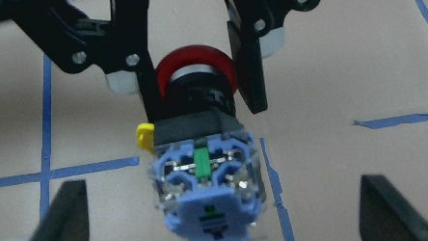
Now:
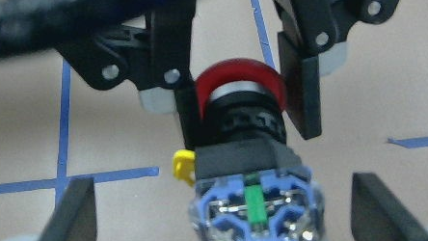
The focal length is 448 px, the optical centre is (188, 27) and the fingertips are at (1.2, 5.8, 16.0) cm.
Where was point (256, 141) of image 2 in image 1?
[206, 112]
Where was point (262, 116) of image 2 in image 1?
[213, 92]
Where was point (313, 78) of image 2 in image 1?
[256, 59]
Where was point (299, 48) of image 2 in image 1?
[241, 33]
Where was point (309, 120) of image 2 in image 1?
[255, 96]
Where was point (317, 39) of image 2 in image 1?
[256, 25]
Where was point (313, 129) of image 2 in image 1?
[259, 104]
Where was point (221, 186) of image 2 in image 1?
[175, 149]
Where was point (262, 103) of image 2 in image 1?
[213, 82]
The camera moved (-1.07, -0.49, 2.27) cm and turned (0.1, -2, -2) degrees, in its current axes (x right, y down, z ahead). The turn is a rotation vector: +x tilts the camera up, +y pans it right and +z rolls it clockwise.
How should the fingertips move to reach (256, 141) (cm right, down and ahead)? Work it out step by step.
Match in image 1: (206, 112)
Lens distortion: small
Corrected for the turn = (206, 112) rotated by (-0.1, 2, 2) degrees = (219, 114)
Parallax in x = 219 - 256 = -37 px
Pixels from centre = 219 - 188 = 31 px
Depth = (focal length * move right - pixels from centre * move ahead) / parallax = (448 * (-1.07) - 31 * 2.27) / (-37) = (-479.36 - 70.37) / (-37) = -549.73 / (-37) = 14.9 cm
Right of the camera = (x - centre x) * depth / focal length = (256 - 188) * 14.9 / 448 = 2.3 cm
Down from the camera = (y - centre y) * depth / focal length = (141 - 27) * 14.9 / 448 = 3.8 cm
From the fingertips = (right, down, depth) - fingertips = (2.3, 3.8, 14.9) - (1.2, 5.8, 16.0) = (1.1, -2.0, -1.1) cm
Between the fingers? no
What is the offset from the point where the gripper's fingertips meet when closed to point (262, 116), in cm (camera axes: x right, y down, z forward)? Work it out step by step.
Match in image 1: (213, 92)
Lens distortion: small
Corrected for the turn = (213, 92) rotated by (-0.1, 2, 2) degrees = (226, 94)
Parallax in x = 226 - 262 = -36 px
Pixels from centre = 226 - 188 = 38 px
Depth = (focal length * move right - pixels from centre * move ahead) / parallax = (448 * (-1.07) - 38 * 2.27) / (-36) = (-479.36 - 86.26) / (-36) = -565.62 / (-36) = 15.7 cm
Right of the camera = (x - centre x) * depth / focal length = (262 - 188) * 15.7 / 448 = 2.6 cm
Down from the camera = (y - centre y) * depth / focal length = (116 - 27) * 15.7 / 448 = 3.1 cm
From the fingertips = (right, down, depth) - fingertips = (2.6, 3.1, 15.7) - (1.2, 5.8, 16.0) = (1.4, -2.7, -0.3) cm
Between the fingers? no
